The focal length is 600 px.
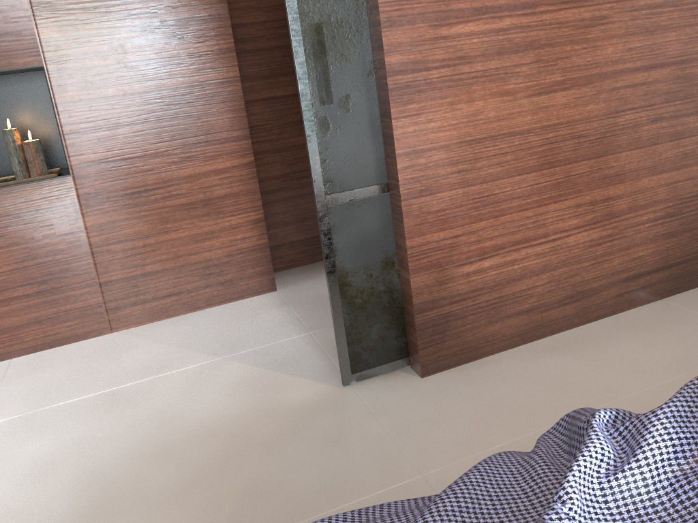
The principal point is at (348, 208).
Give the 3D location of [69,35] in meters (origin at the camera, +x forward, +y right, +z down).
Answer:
(2.67, -1.24, -0.77)

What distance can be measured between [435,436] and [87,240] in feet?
6.21

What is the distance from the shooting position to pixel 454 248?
213 centimetres

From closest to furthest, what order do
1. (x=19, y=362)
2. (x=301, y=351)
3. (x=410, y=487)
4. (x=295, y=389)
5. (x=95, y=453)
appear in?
(x=410, y=487) → (x=95, y=453) → (x=295, y=389) → (x=301, y=351) → (x=19, y=362)

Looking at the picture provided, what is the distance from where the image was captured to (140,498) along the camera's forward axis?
68.7 inches

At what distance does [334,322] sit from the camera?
6.95 ft

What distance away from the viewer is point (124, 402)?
2.29 m

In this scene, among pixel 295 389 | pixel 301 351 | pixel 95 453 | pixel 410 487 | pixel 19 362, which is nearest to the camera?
pixel 410 487

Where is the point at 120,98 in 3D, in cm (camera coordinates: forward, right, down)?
(279, -106, -51)

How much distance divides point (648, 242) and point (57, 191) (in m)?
2.59

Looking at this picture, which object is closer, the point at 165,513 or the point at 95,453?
the point at 165,513

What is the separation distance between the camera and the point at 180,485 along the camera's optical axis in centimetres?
178

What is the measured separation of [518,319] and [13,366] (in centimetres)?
224

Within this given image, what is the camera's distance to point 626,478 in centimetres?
83

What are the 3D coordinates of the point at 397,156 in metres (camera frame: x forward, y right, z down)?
(1.99, 0.16, -0.17)

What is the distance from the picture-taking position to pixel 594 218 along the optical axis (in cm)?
233

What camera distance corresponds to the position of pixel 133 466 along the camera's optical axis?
1.90 metres

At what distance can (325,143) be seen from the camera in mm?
1991

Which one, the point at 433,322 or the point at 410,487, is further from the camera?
the point at 433,322

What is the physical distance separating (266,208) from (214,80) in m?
0.82

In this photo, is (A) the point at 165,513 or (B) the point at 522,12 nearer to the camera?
(A) the point at 165,513

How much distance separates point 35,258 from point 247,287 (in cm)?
101

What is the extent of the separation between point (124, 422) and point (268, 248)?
3.99 ft
